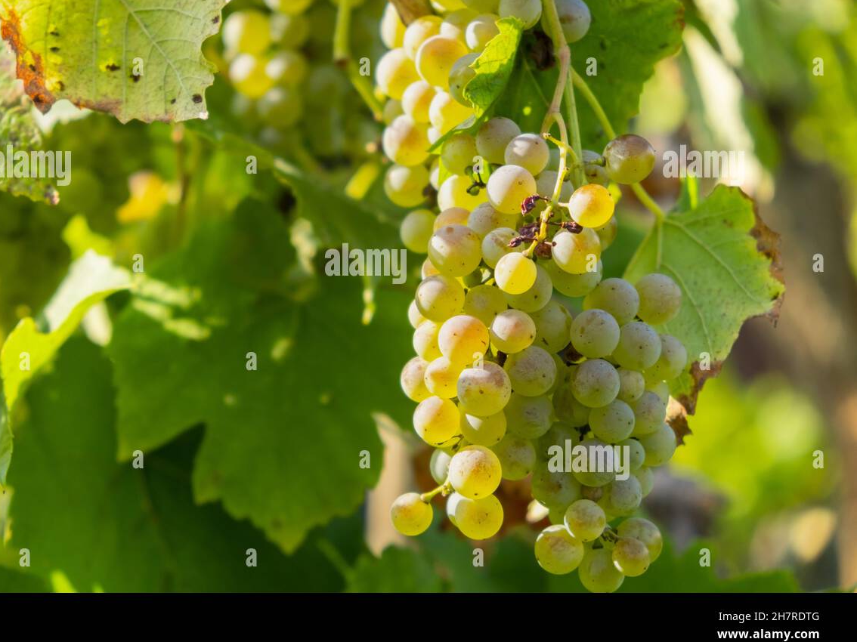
Looking at the grape leaf at column 126, row 502 and the green grape at column 574, row 280, what sits nearer the lens is the green grape.
A straight line from the green grape at column 574, row 280 to the grape leaf at column 126, row 502 would be 23 cm long.
